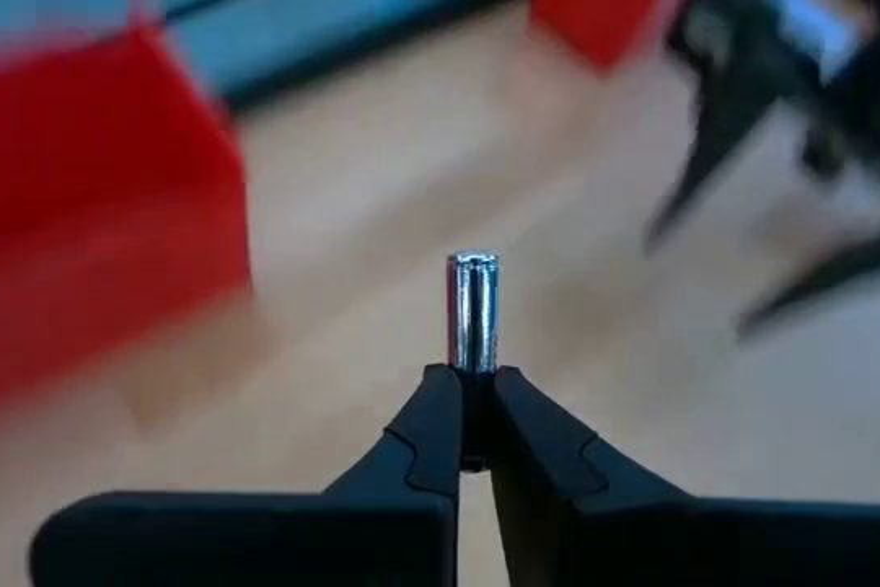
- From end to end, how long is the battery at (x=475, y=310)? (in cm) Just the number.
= 2.2
